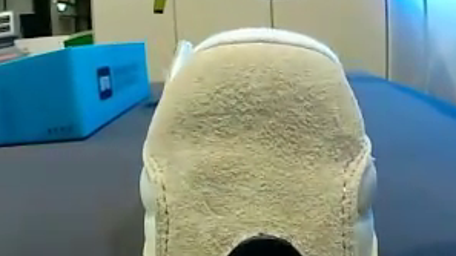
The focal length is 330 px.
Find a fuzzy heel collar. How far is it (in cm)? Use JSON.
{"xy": [255, 154], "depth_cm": 9.1}
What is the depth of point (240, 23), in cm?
229.3
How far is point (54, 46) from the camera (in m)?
3.930
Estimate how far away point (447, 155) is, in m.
0.316
